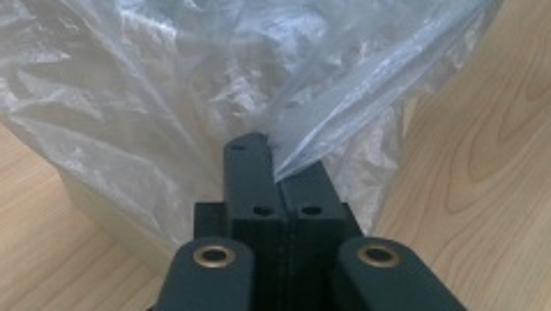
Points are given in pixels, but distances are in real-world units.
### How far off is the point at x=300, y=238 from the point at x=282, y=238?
Close to 0.3 centimeters.

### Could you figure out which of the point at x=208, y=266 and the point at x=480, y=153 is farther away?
The point at x=480, y=153 is farther.

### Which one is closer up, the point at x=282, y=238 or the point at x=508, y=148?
The point at x=282, y=238 is the nearer one.

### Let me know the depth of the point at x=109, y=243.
Looks like 24.0 centimeters.

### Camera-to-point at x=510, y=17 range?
Roughly 40.6 centimeters.

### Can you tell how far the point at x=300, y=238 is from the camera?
8.2 centimeters or so.

